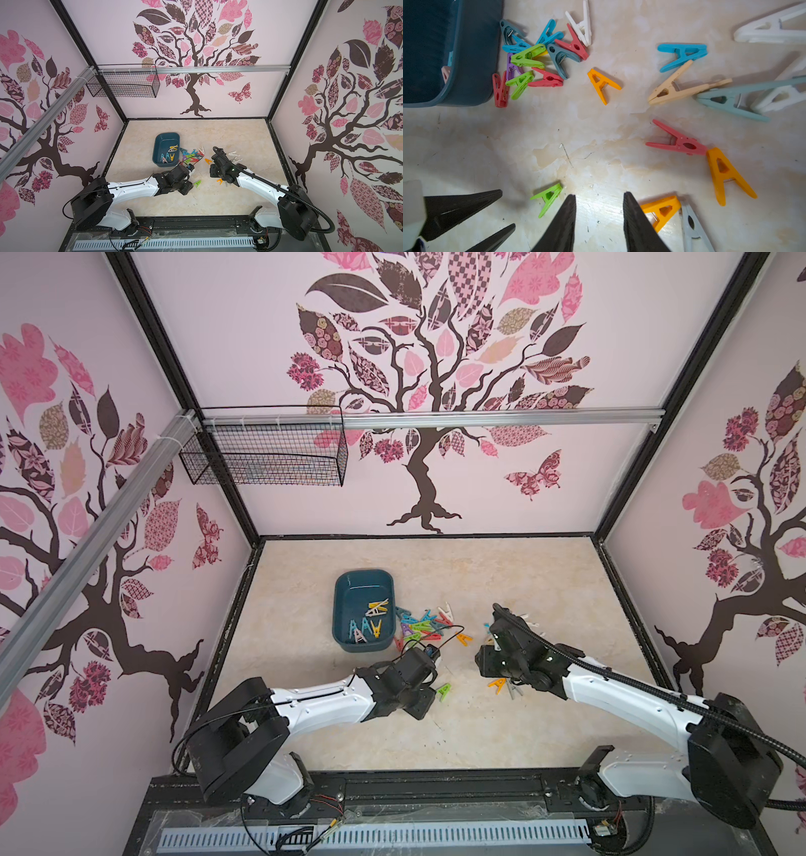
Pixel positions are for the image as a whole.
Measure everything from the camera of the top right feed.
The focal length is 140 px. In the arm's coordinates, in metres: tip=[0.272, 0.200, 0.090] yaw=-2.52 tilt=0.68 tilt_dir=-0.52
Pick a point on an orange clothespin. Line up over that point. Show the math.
Orange clothespin: pixel (660, 211)
Where the gripper would land: (623, 177)
Gap right in the image ≈ 0.041 m
Gap up in the image ≈ -0.029 m
Image right, in the arm's axes = (cos(yaw), sin(yaw)) = (cos(-2.52), sin(-2.52)) = (-0.813, -0.582)
Image up, in the arm's axes = (-sin(yaw), cos(yaw)) = (0.582, -0.813)
Move = gap right * image right + gap up * image up = 0.041 * (-0.813, -0.582) + (-0.029) * (0.582, -0.813) = (-0.050, 0.000) m
New position = tip + move = (0.272, 0.200) + (-0.050, 0.000) = (0.222, 0.200) m
Length of the move = sqrt((-0.050)^2 + 0.000^2) = 0.050 m
Lined up to begin with (within 0.02 m)? 0.050 >= 0.02, so no
